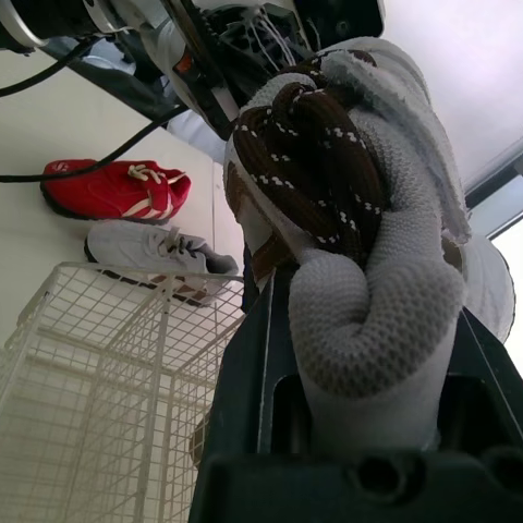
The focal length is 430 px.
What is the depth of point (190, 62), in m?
0.185
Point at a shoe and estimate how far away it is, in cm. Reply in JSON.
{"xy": [134, 191], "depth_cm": 46.7}
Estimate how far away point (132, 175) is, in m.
0.467
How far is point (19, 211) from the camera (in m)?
0.404
